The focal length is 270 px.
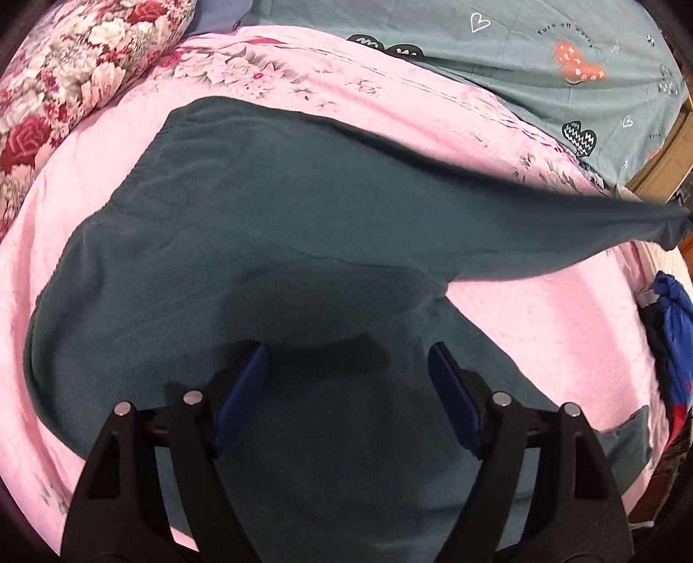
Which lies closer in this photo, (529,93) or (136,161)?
(136,161)

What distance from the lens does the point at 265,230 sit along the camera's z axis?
0.142m

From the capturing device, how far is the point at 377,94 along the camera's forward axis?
0.292 m

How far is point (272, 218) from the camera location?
149mm

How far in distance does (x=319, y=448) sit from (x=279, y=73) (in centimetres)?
39.2

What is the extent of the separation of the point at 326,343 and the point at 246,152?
148 millimetres

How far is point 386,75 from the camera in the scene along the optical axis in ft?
1.119

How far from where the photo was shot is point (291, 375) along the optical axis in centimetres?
11.4

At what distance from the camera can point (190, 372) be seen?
100 millimetres

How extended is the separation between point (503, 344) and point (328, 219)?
146mm

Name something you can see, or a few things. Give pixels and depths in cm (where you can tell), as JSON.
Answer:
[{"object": "dark teal pants", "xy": [259, 225], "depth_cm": 14.3}, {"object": "floral pillow", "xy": [65, 78]}, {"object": "pink bedspread", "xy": [541, 312], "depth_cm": 18.2}]

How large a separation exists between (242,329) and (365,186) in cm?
13.2

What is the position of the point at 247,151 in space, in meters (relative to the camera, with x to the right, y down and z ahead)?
(-0.073, -0.092, 0.174)

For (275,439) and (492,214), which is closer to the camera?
(275,439)

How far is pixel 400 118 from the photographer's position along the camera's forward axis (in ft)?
0.890

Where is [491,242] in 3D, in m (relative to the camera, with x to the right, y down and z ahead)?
(0.120, -0.027, 0.196)

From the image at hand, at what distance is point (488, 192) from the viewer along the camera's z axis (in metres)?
0.238

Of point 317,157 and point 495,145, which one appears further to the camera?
point 495,145
